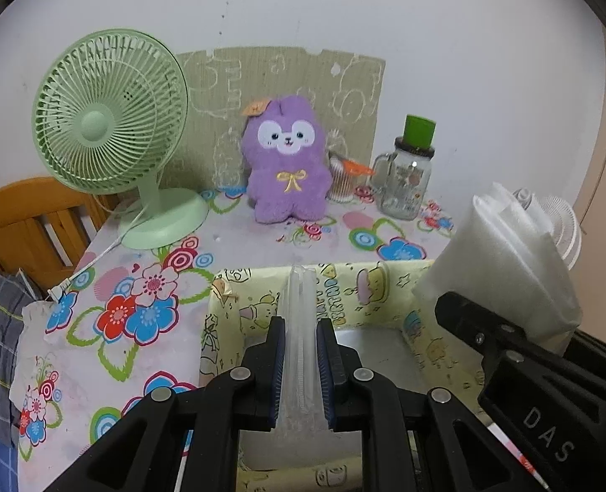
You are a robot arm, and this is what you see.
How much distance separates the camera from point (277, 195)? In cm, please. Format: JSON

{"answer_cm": 38.7}

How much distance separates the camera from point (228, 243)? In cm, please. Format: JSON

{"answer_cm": 37.2}

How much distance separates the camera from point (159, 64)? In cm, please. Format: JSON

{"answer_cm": 19.1}

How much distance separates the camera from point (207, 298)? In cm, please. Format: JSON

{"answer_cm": 28.9}

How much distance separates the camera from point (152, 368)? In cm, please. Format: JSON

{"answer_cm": 20.9}

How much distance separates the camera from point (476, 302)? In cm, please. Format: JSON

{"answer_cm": 10.5}

